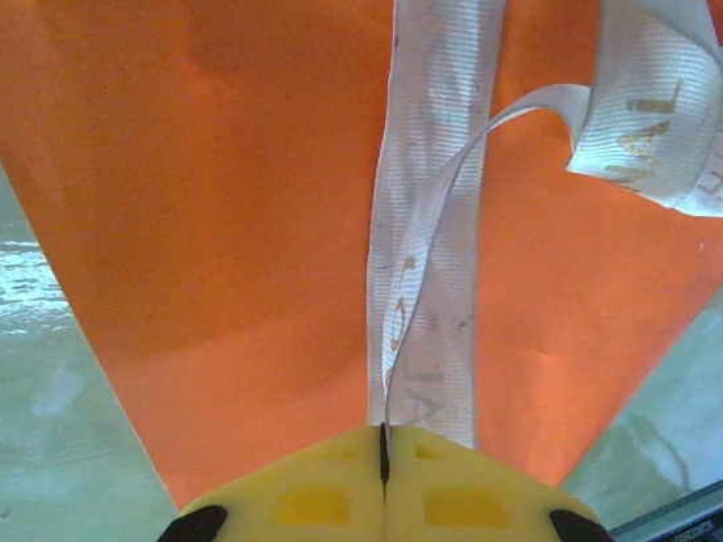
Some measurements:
How far into the scene is the spot at pixel (700, 59), counting from the camera?
The depth of the spot at pixel (700, 59) is 9.2 cm.
I'm trying to tell which is farther from the camera, the spot at pixel (503, 367) or the spot at pixel (89, 397).
Of the spot at pixel (503, 367) and the spot at pixel (89, 397), the one farther from the camera is the spot at pixel (503, 367).
What distance is the spot at pixel (269, 380) from the camera at?
The spot at pixel (269, 380) appears at a camera distance of 13.8 cm.
So how far away from us is the spot at pixel (313, 259) in this picture?
From where the picture was taken, the spot at pixel (313, 259) is about 12.2 cm away.
depth from camera for the spot at pixel (147, 68)
The camera is separated from the spot at pixel (147, 68) by 8.9 cm.
